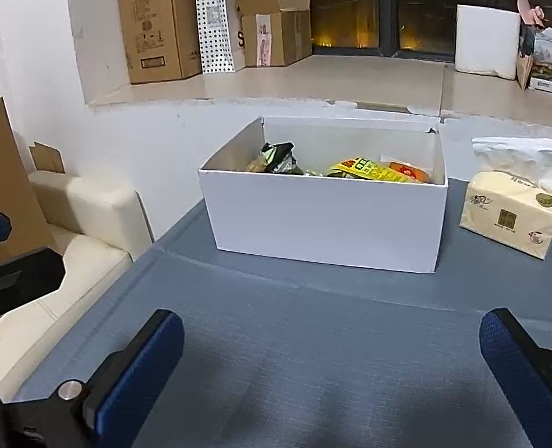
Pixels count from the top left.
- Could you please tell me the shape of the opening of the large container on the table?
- Roughly rectangular
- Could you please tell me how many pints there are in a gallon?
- There are eight pints in a gallon.
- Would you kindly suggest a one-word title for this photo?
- Tabletop
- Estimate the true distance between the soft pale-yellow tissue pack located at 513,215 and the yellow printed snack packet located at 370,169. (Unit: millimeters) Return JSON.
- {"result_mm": 197}
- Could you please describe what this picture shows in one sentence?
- An open white box holding some colourful packets sits on a dark grey-blue table, with a soft tissue pack to its right, cardboard boxes on a ledge behind, and dark gripper parts at the edges of the view.
